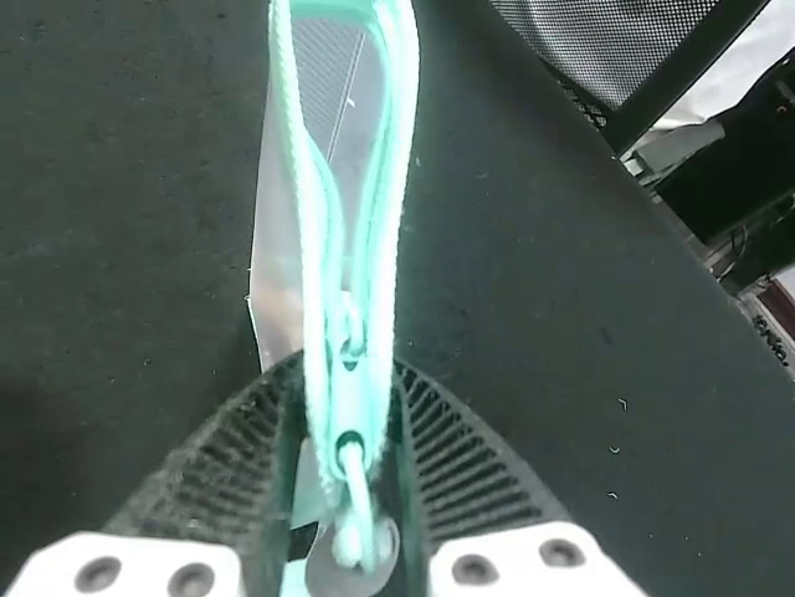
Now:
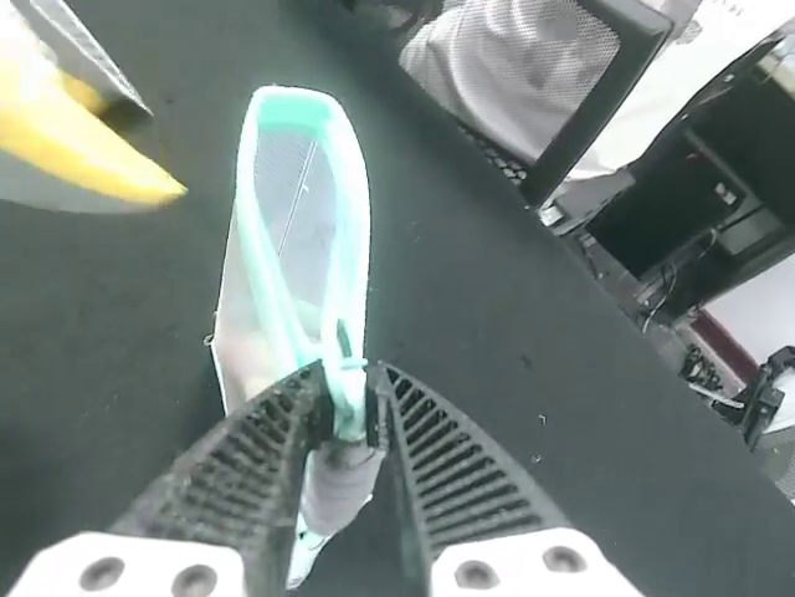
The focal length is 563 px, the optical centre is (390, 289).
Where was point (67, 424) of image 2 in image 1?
[90, 387]
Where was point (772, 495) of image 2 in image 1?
out of view
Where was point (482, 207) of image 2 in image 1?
[563, 150]
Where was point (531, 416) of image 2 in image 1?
[608, 398]
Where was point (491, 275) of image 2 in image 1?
[569, 232]
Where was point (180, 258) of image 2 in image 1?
[219, 198]
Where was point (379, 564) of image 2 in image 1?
hidden
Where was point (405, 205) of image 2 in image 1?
[475, 146]
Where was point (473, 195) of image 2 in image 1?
[553, 137]
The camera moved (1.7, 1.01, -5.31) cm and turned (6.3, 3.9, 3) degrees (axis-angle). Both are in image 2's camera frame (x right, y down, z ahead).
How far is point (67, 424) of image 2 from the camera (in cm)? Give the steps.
In image 1: (90, 387)
Lens distortion: small
Without the rotation = (90, 387) rotated by (-6.3, -3.9, -3) degrees = (37, 476)
Parallax in y = 476 − 424 = 52 px
Pixels from centre = 476 − 289 = 187 px
Depth = (focal length × move down − pixels from centre × move ahead) ÷ parallax = (563 × 1.01 − 187 × (-5.31)) ÷ 52 = (568.63 − (-992.97)) ÷ 52 = 1561.6 ÷ 52 = 30.0 cm
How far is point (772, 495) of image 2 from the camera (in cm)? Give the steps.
In image 1: out of view, so can't triangulate
Depth by eye ≈ 46.9 cm
